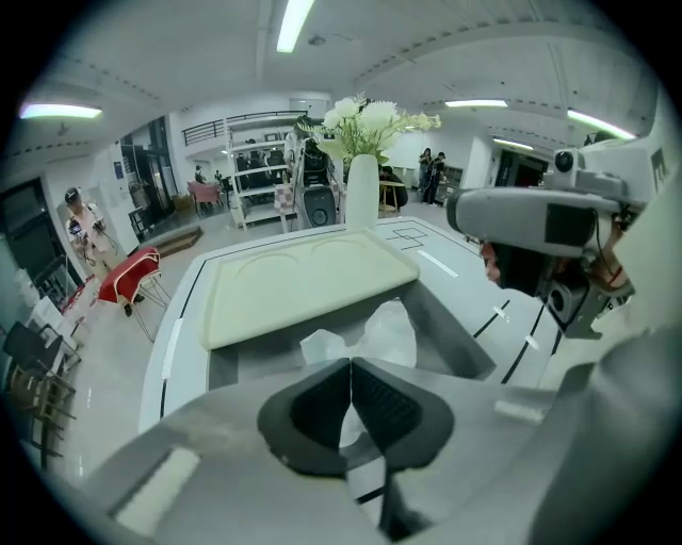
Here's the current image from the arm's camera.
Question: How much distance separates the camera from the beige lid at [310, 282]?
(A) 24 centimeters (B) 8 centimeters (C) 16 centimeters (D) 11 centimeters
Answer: C

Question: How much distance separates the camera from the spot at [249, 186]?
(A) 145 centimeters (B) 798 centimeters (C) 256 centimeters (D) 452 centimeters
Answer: C

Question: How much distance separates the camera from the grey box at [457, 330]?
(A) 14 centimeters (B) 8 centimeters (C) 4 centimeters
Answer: A

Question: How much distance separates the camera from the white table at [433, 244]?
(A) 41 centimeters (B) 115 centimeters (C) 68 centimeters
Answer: A

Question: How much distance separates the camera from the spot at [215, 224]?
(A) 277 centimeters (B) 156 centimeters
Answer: A

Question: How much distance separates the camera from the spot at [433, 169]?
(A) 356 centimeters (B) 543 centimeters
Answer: A

